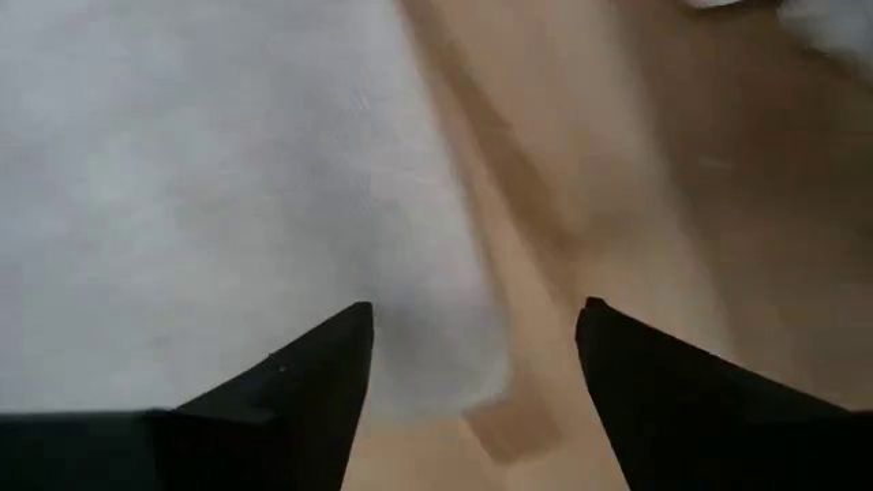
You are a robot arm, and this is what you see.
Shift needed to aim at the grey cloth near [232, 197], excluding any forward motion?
left: 6.8 cm, up: 2.5 cm
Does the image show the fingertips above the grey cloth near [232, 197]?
no
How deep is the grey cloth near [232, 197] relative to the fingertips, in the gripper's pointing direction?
2.7 cm
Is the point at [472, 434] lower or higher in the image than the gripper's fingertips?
lower
